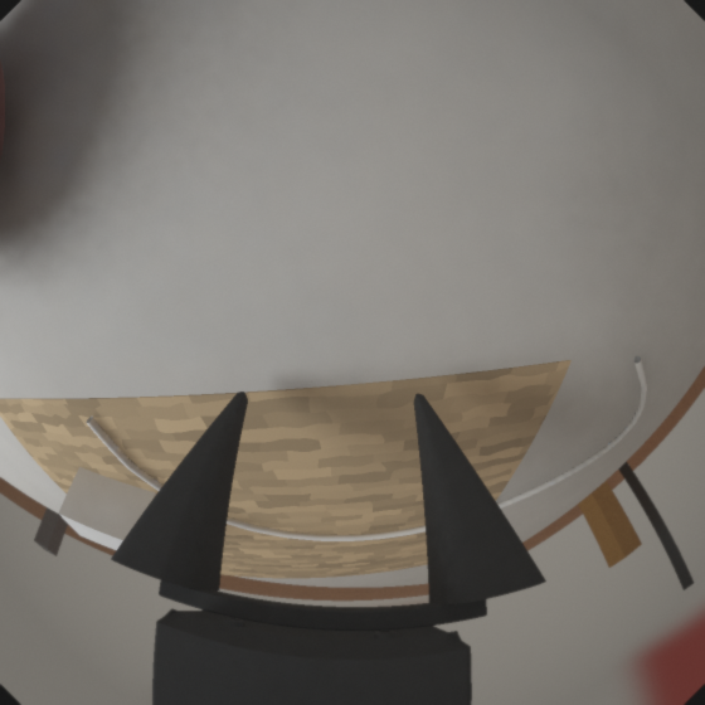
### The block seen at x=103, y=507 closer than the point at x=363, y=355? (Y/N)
N.

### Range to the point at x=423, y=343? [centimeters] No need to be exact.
12 centimeters.

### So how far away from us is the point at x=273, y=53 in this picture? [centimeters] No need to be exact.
6 centimeters.

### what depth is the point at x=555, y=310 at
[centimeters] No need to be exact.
12 centimeters.

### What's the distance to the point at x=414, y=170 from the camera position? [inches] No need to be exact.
3 inches.

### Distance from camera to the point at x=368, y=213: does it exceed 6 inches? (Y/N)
N.

